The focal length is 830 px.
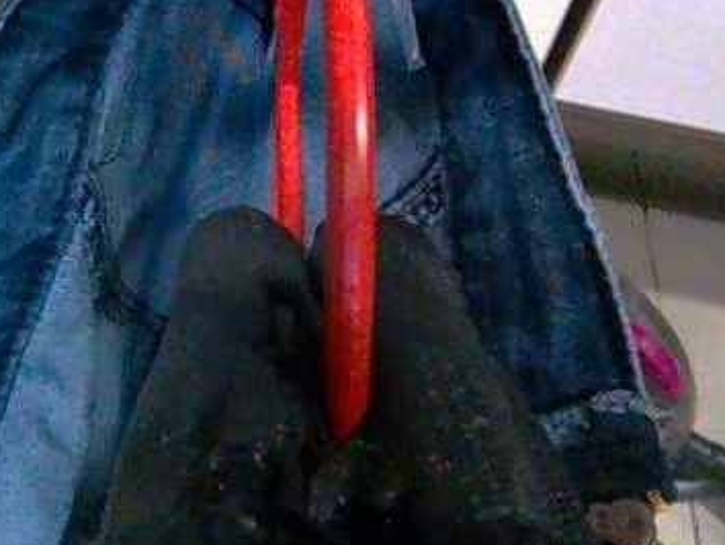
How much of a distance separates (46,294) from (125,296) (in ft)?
0.065

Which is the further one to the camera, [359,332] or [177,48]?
[177,48]

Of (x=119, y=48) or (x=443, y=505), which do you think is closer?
(x=443, y=505)

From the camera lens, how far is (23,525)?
0.168 metres

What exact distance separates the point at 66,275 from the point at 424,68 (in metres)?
0.088

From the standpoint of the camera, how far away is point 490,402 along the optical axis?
66 mm

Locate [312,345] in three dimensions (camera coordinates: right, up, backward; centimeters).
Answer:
(-0.4, -0.6, -7.0)

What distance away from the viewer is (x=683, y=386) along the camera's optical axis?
849mm

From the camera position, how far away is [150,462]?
2.38 inches

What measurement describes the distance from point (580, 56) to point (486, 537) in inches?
29.67

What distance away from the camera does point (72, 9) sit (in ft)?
0.507

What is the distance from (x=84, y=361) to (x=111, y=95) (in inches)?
2.34

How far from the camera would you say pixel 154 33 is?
0.173 meters

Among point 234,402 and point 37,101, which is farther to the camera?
point 37,101

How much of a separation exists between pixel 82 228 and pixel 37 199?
1.2 centimetres

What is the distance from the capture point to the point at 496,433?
0.064 metres

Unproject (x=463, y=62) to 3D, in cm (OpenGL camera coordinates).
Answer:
(1.9, 4.0, -15.9)

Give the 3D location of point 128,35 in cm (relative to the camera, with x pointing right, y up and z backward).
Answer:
(-5.0, 5.1, -16.9)

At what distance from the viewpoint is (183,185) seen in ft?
0.618

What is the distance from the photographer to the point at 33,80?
0.516 feet
